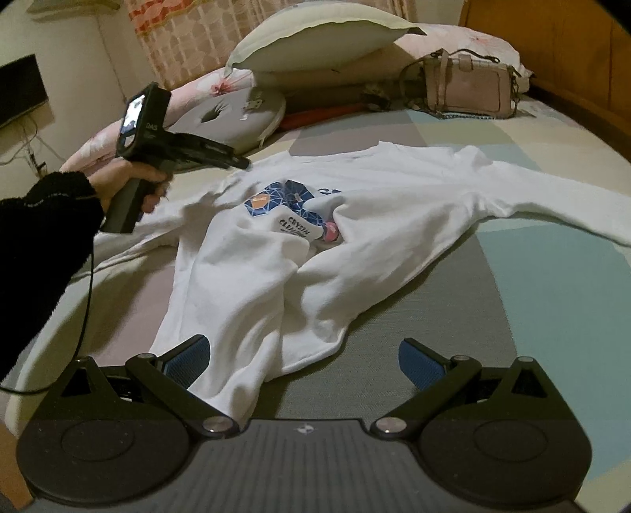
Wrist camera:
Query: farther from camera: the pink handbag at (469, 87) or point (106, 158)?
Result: Point (106, 158)
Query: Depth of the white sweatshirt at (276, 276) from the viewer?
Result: 0.190 m
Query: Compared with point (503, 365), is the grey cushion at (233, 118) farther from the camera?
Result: Yes
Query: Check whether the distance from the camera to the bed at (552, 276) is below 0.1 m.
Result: No
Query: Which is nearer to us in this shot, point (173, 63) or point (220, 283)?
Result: Point (220, 283)
